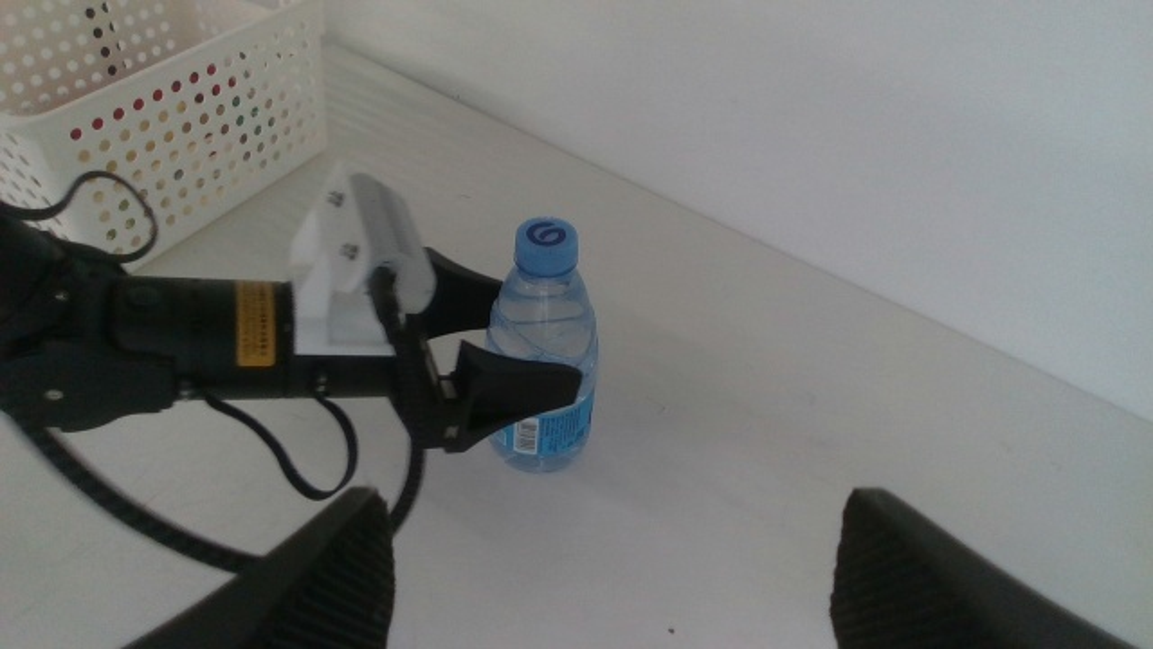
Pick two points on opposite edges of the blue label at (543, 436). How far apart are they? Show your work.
True span ≈ 4.9 cm
Endpoints: (512, 449), (591, 417)
Span in the image = √((591 − 512)² + (449 − 417)²) = 85 px
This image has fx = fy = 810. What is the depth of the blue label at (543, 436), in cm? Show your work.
Depth = focal length × true span ÷ span in the image = 810 × 4.9 ÷ 85 = 46.7 cm
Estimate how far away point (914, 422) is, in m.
0.556
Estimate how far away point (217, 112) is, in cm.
59.1
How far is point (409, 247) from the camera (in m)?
0.350
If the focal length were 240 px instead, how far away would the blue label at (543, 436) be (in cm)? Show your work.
Depth = focal length × true span ÷ span in the image = 240 × 4.9 ÷ 85 = 13.8 cm
